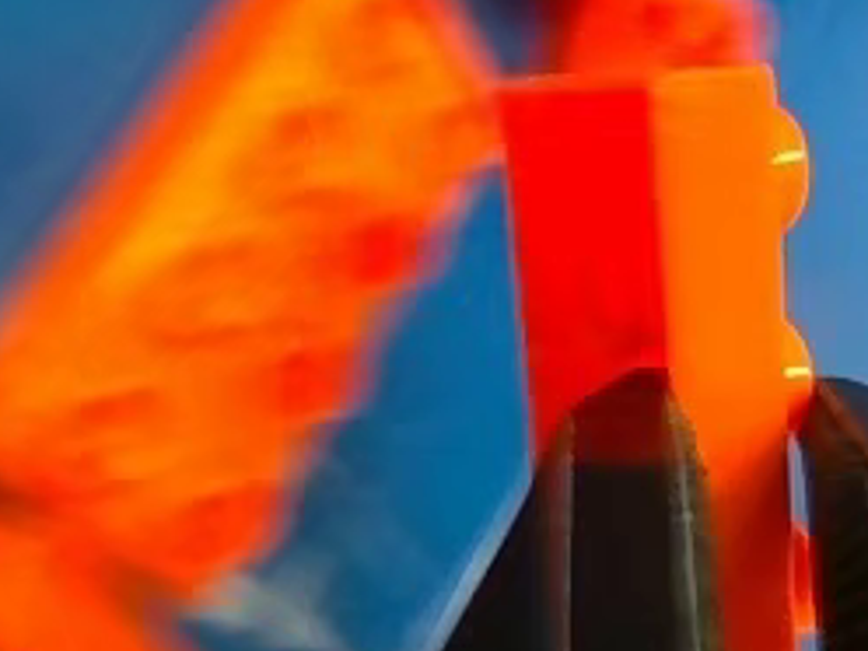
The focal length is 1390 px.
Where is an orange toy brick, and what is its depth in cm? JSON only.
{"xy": [152, 383], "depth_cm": 11.6}
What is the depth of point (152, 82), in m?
0.124
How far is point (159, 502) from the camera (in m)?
0.118
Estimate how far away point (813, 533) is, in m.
0.091
